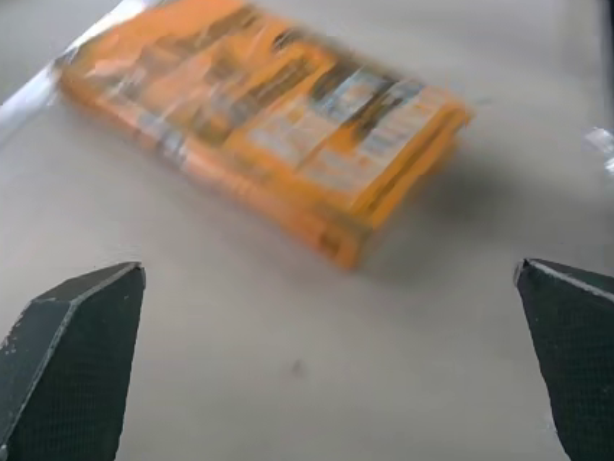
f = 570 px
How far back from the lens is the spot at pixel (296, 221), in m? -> About 0.278 m.
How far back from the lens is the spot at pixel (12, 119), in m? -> About 0.305 m.
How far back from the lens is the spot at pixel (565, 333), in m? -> About 0.087 m.
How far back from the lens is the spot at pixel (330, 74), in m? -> About 0.334 m.
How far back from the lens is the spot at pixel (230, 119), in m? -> About 0.301 m.
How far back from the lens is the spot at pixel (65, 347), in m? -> About 0.066 m.
